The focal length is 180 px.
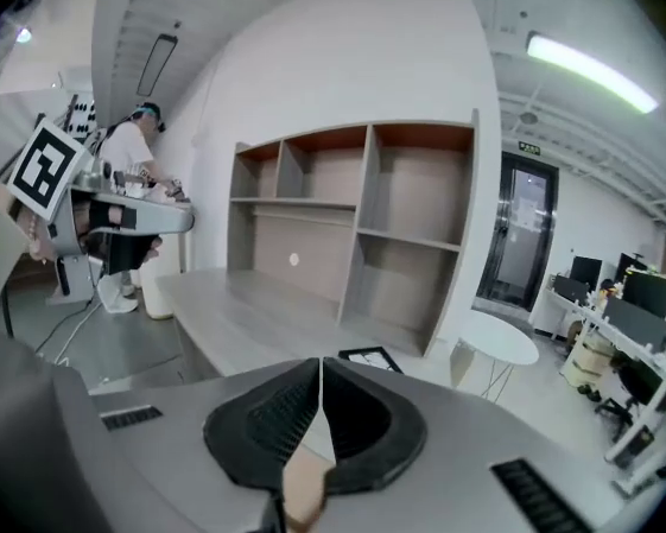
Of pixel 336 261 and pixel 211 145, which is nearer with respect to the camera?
pixel 336 261

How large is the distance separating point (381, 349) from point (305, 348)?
0.598 ft

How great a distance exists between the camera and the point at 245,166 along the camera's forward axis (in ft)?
2.349

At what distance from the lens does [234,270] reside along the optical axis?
81.5 centimetres

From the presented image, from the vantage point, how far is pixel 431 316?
484 mm

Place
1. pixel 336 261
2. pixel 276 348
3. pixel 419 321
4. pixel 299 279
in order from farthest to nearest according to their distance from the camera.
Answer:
pixel 299 279 > pixel 336 261 > pixel 419 321 > pixel 276 348

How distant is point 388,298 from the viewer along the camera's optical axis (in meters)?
0.569

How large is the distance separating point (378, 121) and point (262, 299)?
2.080 ft

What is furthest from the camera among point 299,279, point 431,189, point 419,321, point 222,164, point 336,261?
point 222,164

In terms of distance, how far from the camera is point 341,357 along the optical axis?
1.197ft

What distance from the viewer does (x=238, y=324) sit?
0.420 meters

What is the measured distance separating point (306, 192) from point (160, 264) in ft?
3.416

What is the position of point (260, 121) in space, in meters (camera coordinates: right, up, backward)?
(-0.361, 0.748, -0.733)

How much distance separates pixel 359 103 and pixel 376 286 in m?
0.643

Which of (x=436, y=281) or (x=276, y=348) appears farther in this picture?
(x=436, y=281)

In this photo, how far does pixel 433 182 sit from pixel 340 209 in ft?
0.977

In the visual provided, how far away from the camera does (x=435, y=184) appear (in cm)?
45.2

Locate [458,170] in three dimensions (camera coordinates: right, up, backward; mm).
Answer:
(352, 267, -413)

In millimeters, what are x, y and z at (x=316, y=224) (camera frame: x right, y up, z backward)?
(-61, 156, -660)

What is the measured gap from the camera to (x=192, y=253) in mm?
1282

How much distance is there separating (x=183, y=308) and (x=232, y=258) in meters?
0.406

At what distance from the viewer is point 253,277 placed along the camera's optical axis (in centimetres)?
76.8
